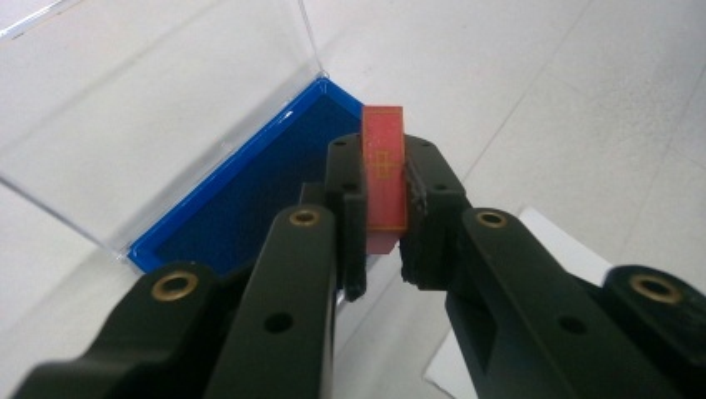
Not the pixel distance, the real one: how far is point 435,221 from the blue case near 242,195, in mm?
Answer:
112 mm
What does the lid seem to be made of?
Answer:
Clear plastic
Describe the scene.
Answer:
A black two-fingered gripper holds a small red rectangular object with thin gold-coloured markings. Behind it is an open case with a blue inside and a clear lid, resting on a pale surface. Part of a white, flat item shows at the lower right.
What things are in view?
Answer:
A black gripper, a small red block, a blue case with a clear lid, and a white flat item on a pale surface.
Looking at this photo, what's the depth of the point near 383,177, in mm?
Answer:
102 mm
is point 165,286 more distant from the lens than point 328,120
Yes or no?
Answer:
No
